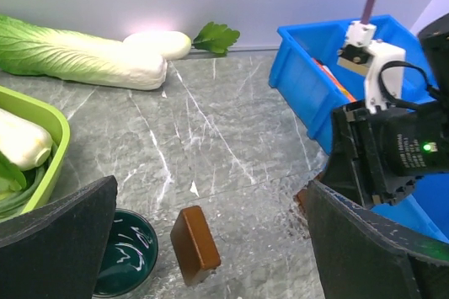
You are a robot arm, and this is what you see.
**Question:** gripper has to go left to reach the green tray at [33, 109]? Reply YES or NO.
**Answer:** YES

**Question:** Should the TCP slide left or right to align with the dark teal round cup?
**Answer:** left

